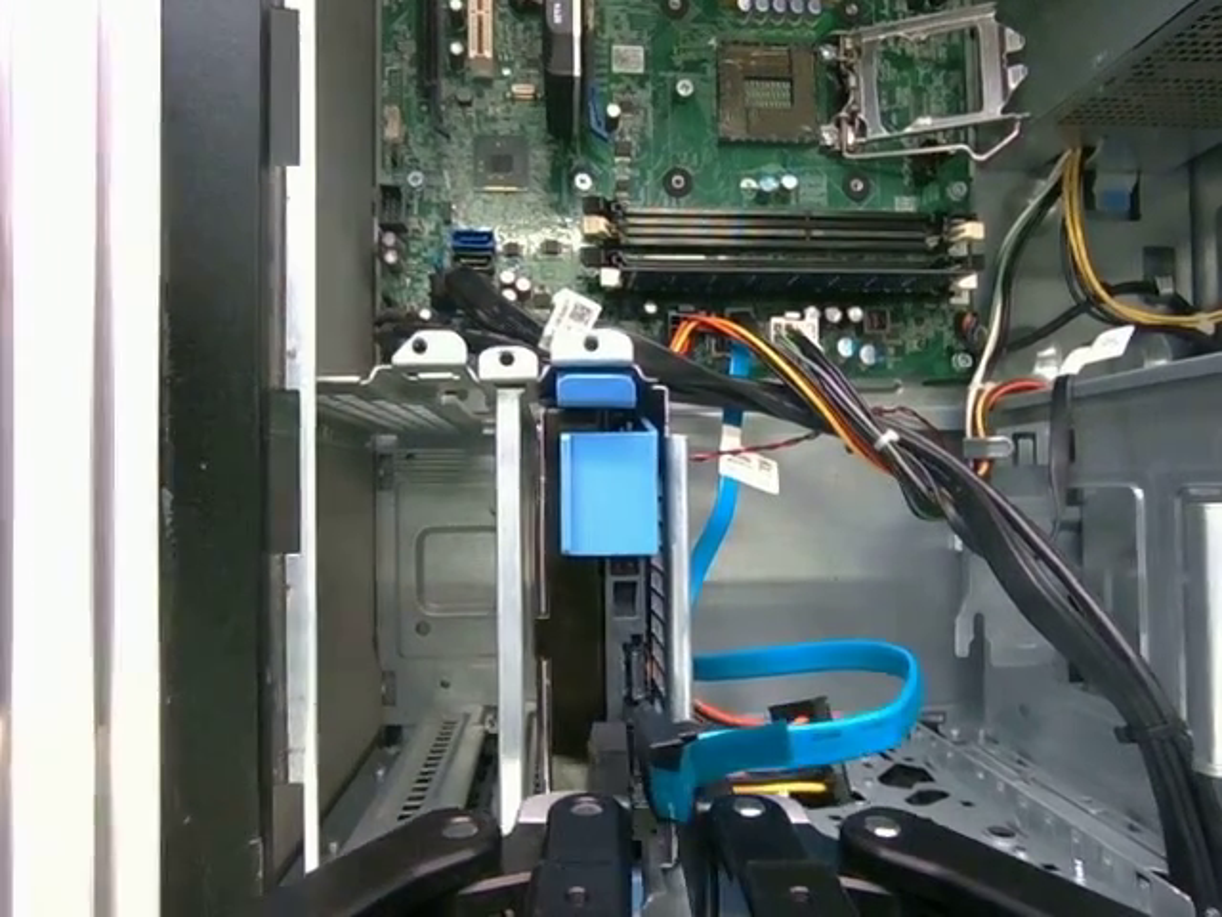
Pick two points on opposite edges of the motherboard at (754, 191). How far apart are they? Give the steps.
Real span ≈ 24.1 cm
Edges: (379, 191), (970, 191)
Span in pixels = 970 − 379 = 591 px
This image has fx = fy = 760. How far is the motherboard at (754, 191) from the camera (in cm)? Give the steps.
Distance from the camera = focal length × real span ÷ span in pixels = 760 × 24.1 ÷ 591 = 31.0 cm
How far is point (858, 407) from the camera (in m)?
0.25
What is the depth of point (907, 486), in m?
0.25
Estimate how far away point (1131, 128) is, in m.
0.29
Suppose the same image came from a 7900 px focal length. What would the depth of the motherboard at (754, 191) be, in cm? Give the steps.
Distance from the camera = focal length × real span ÷ span in pixels = 7900 × 24.1 ÷ 591 = 322.1 cm
